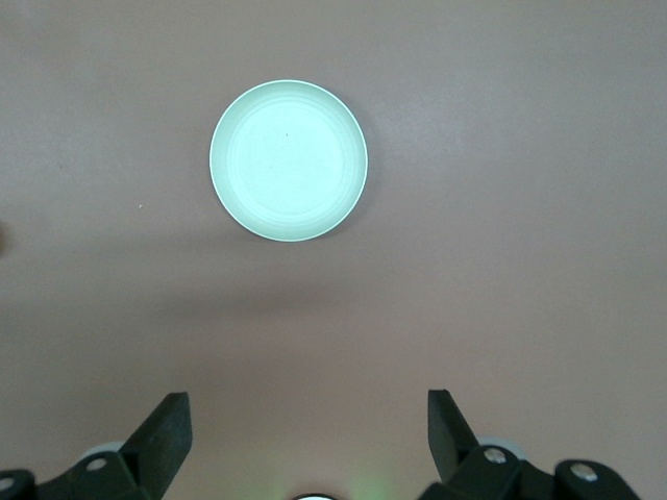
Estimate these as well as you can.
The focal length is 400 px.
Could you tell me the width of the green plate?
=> Looks like 9 inches.
